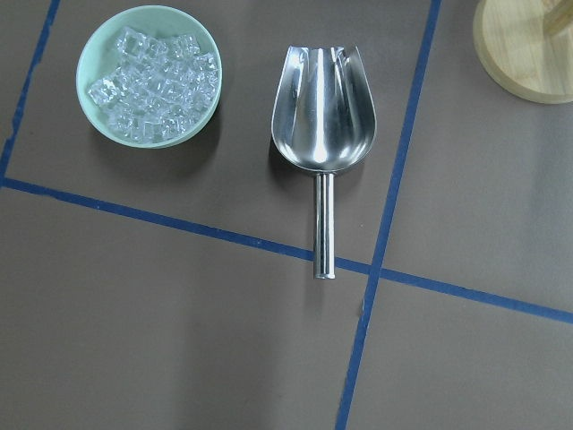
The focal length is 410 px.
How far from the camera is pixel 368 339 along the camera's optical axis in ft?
1.317

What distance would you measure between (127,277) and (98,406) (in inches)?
5.02

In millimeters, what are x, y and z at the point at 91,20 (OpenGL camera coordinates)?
(-212, 210, -447)

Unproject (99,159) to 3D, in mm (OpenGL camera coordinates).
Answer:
(-195, 56, -431)

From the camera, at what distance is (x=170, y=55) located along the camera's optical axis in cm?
40.4

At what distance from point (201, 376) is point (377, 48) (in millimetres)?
376

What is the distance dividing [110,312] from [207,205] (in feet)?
0.470

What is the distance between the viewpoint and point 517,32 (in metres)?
0.415

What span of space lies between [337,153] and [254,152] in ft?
0.290

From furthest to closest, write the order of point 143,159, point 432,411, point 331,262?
point 143,159 > point 432,411 > point 331,262

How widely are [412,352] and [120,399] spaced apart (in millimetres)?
288

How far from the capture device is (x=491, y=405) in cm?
39.0

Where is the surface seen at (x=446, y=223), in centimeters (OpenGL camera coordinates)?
(15.7, -1.0, -41.0)

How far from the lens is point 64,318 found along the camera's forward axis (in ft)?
1.361

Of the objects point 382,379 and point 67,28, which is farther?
point 67,28

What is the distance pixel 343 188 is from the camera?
1.370 feet

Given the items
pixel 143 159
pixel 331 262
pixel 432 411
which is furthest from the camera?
pixel 143 159

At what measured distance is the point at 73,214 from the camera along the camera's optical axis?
1.397 ft

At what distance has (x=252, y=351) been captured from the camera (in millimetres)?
404

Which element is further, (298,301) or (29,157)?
(29,157)

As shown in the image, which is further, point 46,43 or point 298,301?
point 46,43

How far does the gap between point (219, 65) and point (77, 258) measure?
0.240 meters

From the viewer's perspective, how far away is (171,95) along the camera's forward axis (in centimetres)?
39.7
